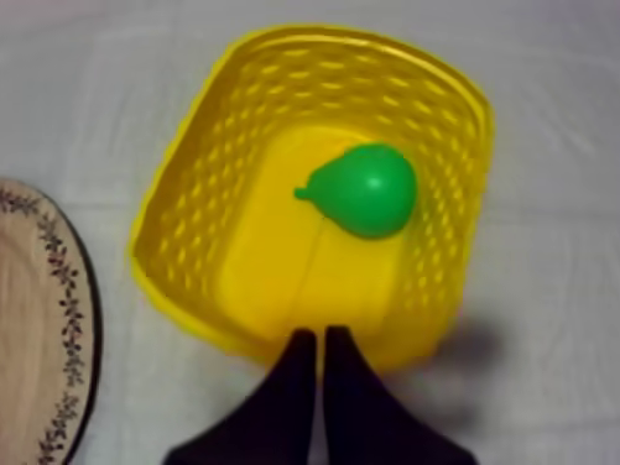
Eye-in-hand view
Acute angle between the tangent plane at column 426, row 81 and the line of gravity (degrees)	8°
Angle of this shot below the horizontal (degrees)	70°
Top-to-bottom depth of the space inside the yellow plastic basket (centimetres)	10.4 cm
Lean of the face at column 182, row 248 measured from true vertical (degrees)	11°
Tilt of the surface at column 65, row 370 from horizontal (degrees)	8°
